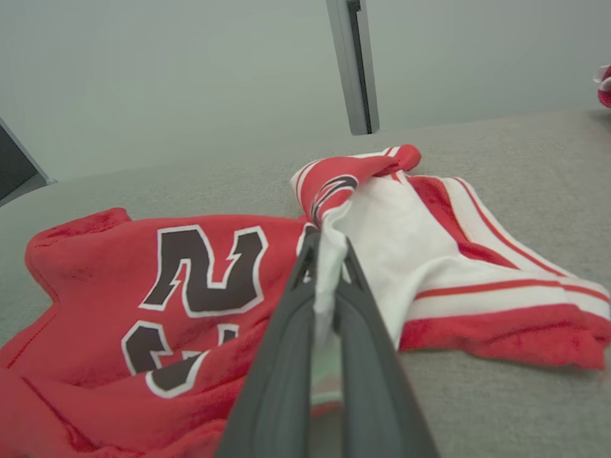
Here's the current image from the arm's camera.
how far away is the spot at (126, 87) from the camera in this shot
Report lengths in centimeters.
73.4 cm.
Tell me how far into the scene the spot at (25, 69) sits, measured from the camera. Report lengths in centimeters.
77.1 cm.
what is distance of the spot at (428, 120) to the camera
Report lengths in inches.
23.8 in.
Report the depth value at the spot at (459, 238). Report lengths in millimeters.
172 mm.
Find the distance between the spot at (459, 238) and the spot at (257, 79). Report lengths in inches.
23.4 in.
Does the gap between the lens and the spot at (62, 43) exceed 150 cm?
No.
